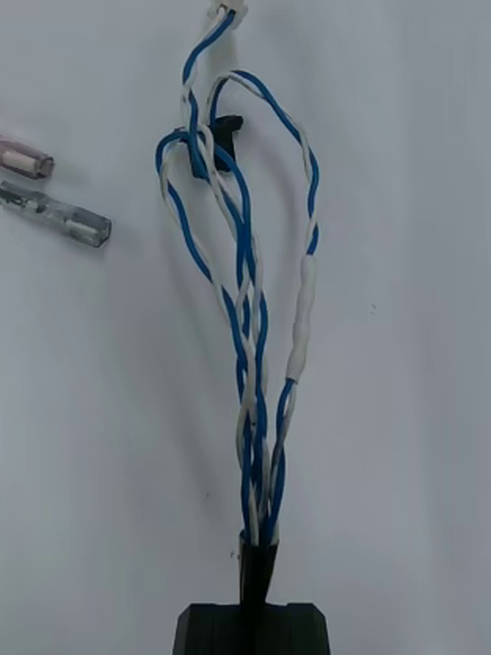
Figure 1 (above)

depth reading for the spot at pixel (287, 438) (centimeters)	14
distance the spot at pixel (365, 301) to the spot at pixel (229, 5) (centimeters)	7
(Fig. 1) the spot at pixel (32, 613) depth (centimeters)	16
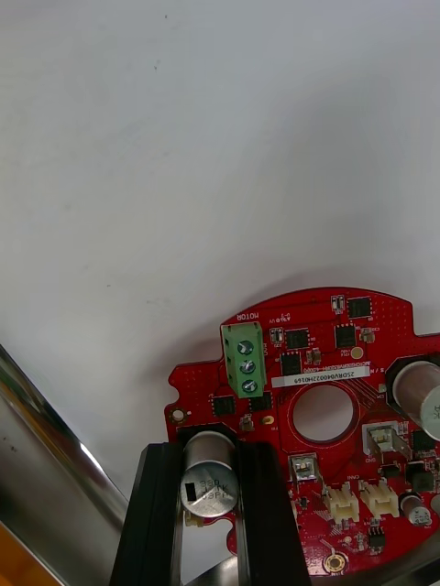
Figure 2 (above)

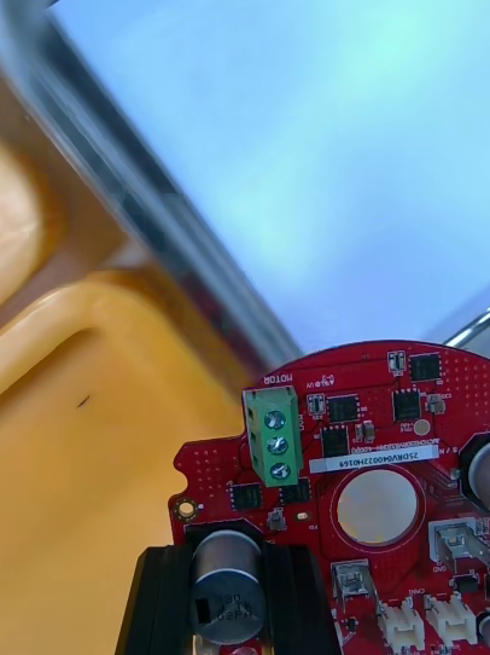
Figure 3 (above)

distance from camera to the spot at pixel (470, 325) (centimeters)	23
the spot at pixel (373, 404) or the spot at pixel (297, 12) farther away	spot at pixel (297, 12)
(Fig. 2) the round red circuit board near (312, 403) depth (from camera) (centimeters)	12
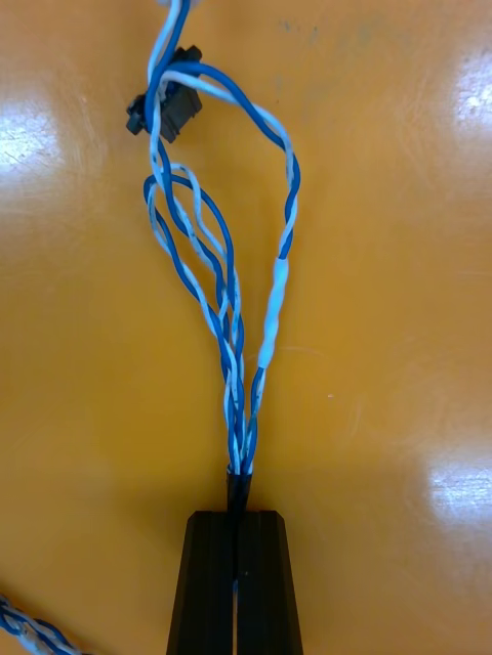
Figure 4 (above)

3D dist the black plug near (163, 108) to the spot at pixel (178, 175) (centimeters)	1
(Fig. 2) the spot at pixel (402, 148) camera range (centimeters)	11
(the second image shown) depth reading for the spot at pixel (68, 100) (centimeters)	10
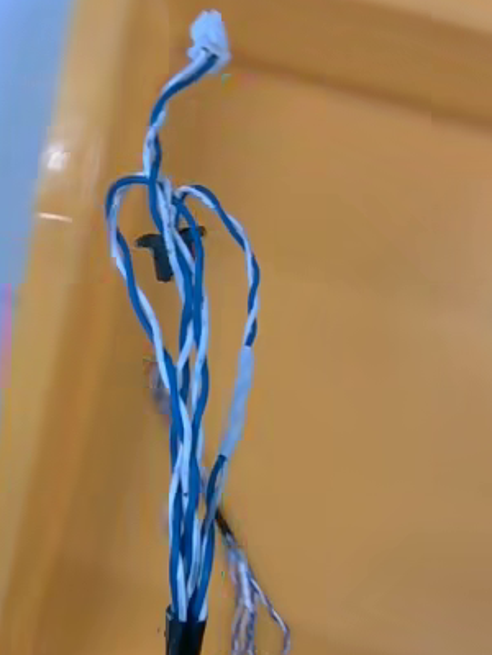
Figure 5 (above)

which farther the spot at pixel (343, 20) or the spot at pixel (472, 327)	spot at pixel (472, 327)
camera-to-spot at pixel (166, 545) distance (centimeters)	27
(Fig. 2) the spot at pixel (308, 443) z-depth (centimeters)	11
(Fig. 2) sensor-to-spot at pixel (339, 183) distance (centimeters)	11
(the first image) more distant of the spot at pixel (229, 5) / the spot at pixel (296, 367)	spot at pixel (296, 367)
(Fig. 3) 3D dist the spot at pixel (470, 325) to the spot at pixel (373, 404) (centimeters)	15
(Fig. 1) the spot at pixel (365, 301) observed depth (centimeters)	14
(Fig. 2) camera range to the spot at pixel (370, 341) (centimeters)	11
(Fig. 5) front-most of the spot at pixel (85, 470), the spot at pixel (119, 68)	spot at pixel (119, 68)
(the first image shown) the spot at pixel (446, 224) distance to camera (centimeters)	13
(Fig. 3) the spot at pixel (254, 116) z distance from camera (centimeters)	20
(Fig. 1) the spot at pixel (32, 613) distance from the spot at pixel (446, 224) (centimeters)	14
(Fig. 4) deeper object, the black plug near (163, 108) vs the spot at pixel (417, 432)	spot at pixel (417, 432)
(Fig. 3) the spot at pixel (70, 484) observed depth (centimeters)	23
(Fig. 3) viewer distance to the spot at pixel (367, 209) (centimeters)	21
